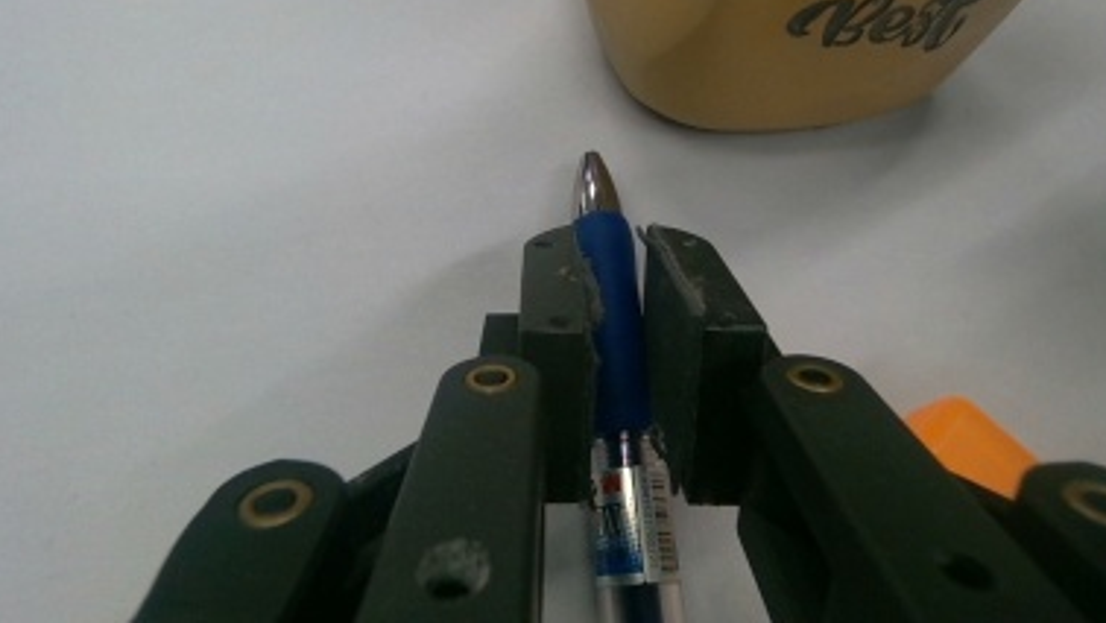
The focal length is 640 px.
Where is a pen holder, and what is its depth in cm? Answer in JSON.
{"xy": [782, 24], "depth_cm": 10.5}
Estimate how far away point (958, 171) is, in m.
0.133
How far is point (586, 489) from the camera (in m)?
0.076
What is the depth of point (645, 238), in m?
0.096
